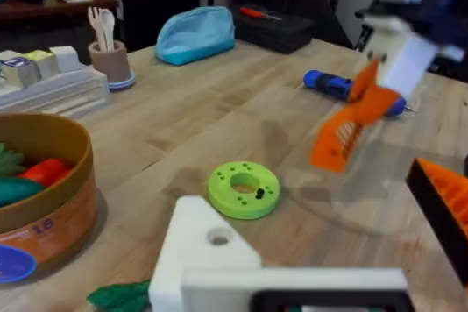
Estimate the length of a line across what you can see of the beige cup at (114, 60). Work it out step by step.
Physical size ≈ 5.6 cm
Edge pixels: (93, 64), (127, 58)
Size in pixels = √((127 − 93)² + (64 − 58)²) = 35 px
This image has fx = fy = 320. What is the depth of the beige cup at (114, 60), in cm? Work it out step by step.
Distance from the camera = focal length × physical size / size in pixels = 320 × 5.6 / 35 = 51.2 cm
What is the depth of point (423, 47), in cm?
27.8
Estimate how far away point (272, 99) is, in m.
0.618
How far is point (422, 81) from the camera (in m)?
0.798
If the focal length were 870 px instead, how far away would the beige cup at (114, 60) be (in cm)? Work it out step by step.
Distance from the camera = focal length × physical size / size in pixels = 870 × 5.6 / 35 = 139.2 cm
